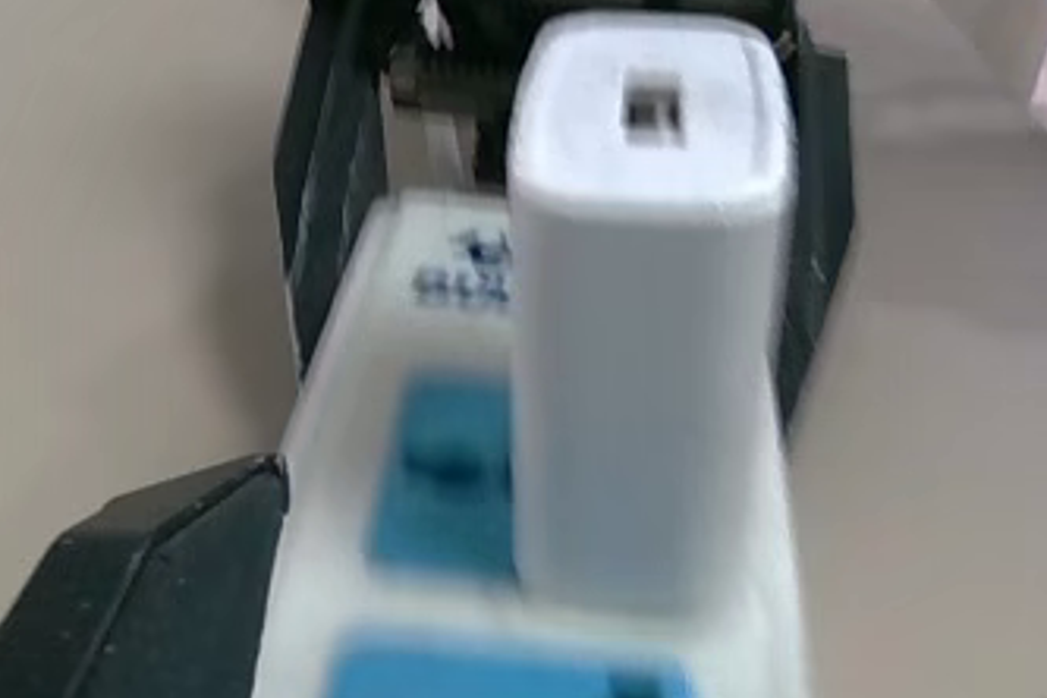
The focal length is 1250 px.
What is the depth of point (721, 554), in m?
0.125
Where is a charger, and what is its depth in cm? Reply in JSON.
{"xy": [649, 281], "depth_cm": 10.7}
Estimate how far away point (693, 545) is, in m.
0.123
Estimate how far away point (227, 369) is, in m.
0.205
